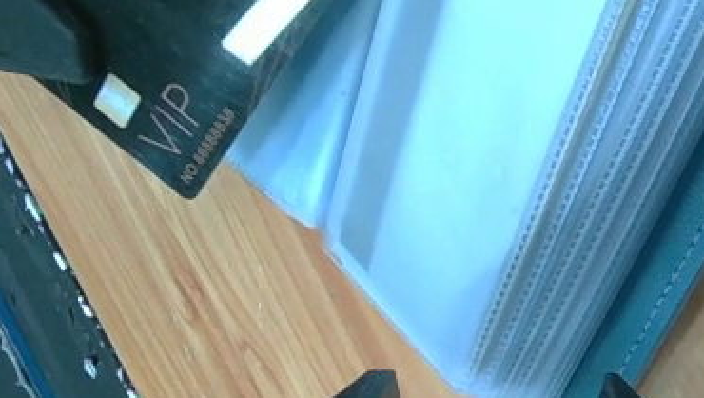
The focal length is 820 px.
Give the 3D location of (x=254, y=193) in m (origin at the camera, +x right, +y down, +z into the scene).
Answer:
(-0.026, -0.001, 0.239)

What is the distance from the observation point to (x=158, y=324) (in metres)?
0.29

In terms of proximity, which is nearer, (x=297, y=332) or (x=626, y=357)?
(x=626, y=357)

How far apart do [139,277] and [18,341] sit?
108mm

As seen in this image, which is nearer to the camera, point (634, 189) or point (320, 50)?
point (634, 189)

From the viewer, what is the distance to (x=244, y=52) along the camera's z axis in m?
0.18

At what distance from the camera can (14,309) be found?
369 millimetres

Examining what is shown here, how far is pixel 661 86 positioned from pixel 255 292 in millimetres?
153

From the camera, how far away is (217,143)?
0.20 metres

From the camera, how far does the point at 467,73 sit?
0.471 ft

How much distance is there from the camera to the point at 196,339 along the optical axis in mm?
276

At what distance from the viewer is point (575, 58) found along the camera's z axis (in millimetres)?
124

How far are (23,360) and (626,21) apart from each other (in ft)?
1.05

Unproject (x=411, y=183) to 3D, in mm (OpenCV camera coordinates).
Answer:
(12, -3, 158)

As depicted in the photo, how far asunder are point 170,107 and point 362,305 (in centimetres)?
6.6

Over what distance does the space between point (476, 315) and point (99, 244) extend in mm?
193

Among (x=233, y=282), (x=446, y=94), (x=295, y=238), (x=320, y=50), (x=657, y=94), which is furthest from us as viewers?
(x=233, y=282)

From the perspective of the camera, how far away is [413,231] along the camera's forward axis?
0.16 meters

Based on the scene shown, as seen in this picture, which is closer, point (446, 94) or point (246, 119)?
point (446, 94)

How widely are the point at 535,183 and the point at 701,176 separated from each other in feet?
0.10

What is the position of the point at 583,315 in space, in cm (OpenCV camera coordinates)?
(4.2, 2.1, 14.3)

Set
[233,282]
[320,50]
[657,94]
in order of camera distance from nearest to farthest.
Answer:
[657,94] → [320,50] → [233,282]

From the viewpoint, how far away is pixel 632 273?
0.14 meters
